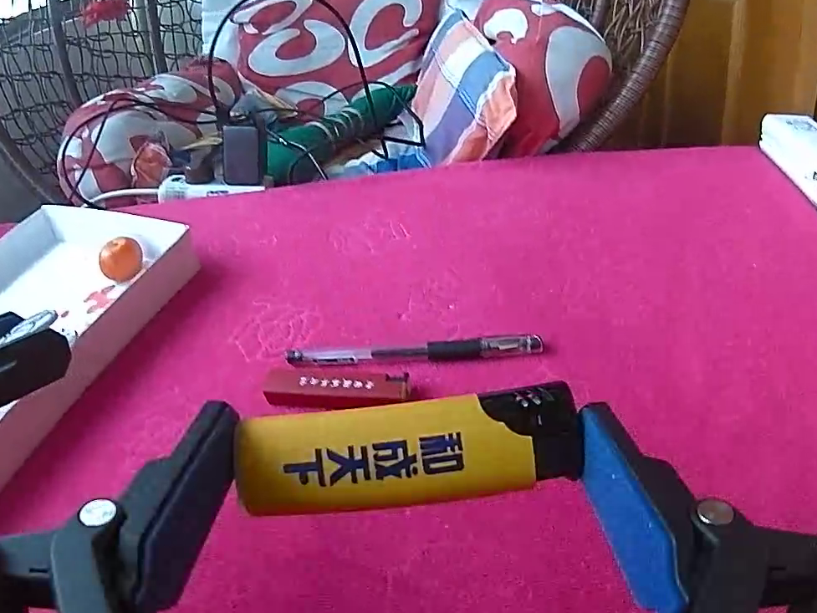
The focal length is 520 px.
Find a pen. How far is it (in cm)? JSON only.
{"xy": [520, 343], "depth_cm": 27.7}
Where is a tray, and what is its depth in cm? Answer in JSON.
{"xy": [46, 263], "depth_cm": 43.6}
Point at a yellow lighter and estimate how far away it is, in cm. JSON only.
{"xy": [474, 444], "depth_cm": 10.2}
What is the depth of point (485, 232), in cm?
38.2
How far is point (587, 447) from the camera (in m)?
0.100
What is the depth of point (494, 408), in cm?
10.6
